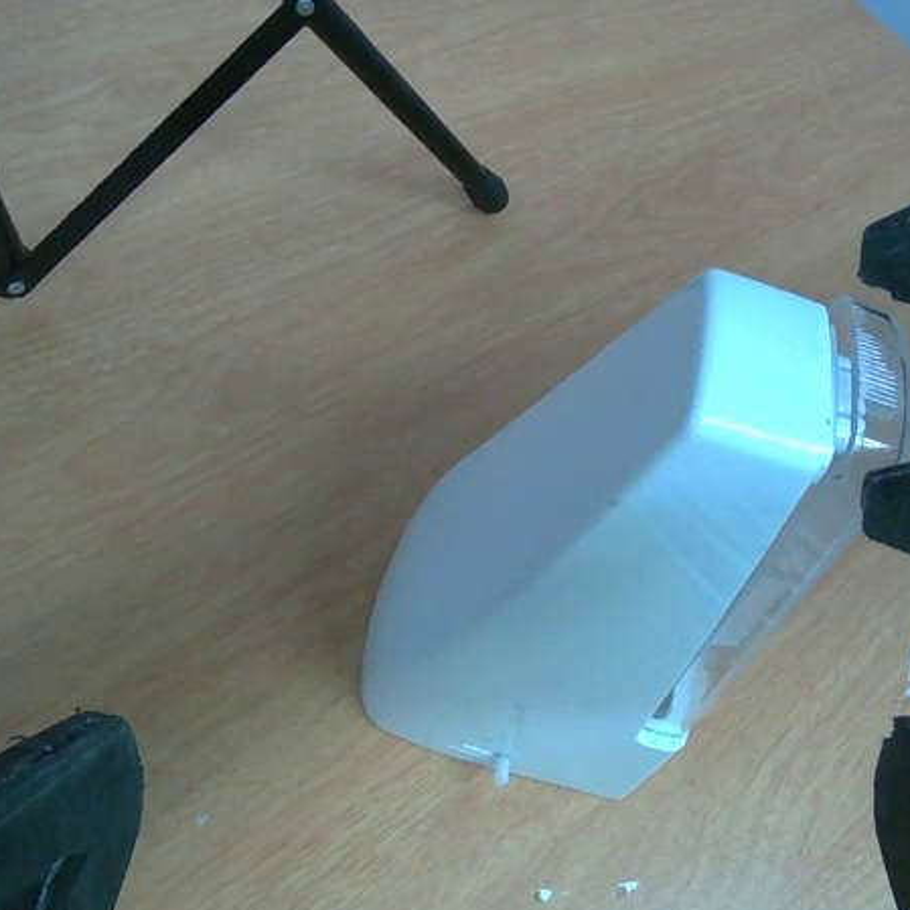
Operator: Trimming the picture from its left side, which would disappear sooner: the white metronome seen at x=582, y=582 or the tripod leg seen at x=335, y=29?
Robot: the tripod leg
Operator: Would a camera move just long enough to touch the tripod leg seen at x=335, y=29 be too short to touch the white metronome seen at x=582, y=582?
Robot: no
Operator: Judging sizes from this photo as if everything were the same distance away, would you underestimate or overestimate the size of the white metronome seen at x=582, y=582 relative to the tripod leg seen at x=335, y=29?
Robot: overestimate
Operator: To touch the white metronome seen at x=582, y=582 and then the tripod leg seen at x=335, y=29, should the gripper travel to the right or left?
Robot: left
